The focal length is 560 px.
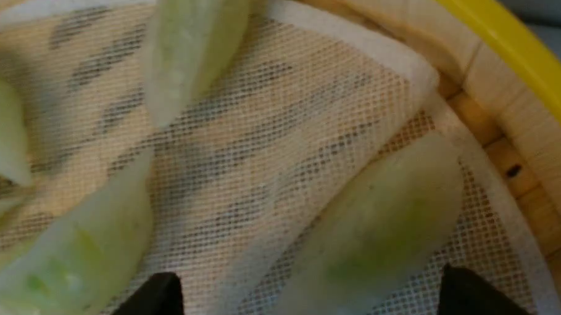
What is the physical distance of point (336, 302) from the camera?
13.1 centimetres

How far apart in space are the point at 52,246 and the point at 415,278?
8.3 centimetres

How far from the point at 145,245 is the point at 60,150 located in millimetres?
37

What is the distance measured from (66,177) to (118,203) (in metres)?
0.02

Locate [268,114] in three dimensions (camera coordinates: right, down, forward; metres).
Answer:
(-0.003, -0.011, 0.139)

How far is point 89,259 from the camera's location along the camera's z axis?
0.13m

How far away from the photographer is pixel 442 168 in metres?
0.13

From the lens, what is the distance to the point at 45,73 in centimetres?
15.5

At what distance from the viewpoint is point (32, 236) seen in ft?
0.49

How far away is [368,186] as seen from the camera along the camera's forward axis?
13.1 centimetres

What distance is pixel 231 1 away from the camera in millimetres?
134

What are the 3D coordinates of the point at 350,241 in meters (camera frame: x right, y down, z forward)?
(0.016, 0.020, 0.131)

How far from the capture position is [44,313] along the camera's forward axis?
0.13 metres

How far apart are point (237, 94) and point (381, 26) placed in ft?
0.13

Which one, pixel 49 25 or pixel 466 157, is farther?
pixel 49 25

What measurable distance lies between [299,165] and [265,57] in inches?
1.15

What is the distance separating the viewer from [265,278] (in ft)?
0.45

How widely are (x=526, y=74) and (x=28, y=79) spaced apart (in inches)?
5.01

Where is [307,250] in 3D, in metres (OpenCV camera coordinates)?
(0.006, 0.022, 0.133)
